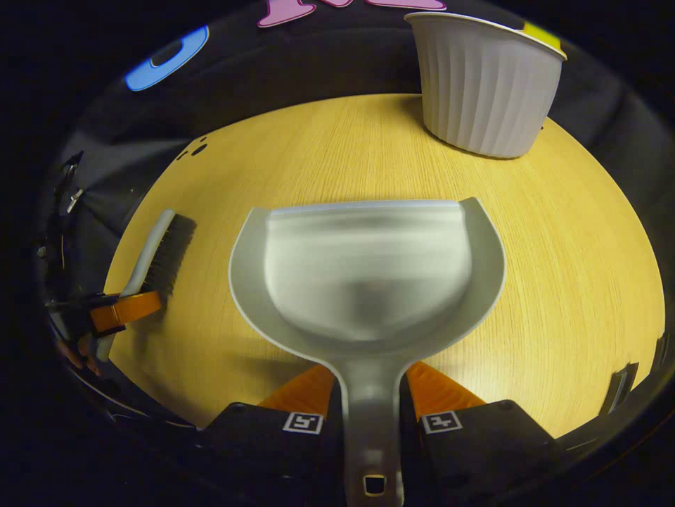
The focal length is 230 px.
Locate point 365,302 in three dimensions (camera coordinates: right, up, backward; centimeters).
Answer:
(2.1, -4.2, -16.7)

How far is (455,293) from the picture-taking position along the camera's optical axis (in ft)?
0.493

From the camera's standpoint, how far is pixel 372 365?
114mm

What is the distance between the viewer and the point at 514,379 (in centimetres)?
10.1

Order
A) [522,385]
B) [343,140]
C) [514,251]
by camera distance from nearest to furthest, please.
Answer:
[522,385]
[514,251]
[343,140]

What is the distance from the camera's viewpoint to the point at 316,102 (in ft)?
1.285

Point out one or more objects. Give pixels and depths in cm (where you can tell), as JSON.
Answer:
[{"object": "desktop", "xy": [579, 267]}, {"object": "pale dustpan", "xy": [368, 271], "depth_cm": 17.6}, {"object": "broom", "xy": [162, 253]}, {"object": "white ribbed garbage bin", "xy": [485, 84]}]

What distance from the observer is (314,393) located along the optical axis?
9.4 centimetres

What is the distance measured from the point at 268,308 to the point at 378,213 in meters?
0.124

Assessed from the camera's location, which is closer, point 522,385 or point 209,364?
point 522,385

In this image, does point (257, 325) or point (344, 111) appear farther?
point (344, 111)

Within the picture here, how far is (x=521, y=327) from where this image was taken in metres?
0.119

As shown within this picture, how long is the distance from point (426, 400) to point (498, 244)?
0.125m

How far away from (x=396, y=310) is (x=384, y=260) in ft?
0.151

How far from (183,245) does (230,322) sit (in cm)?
15.5

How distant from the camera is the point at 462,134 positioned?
201 mm

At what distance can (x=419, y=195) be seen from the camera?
20.2cm

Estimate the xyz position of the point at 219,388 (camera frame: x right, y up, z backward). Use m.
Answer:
(-0.117, -0.139, -0.153)
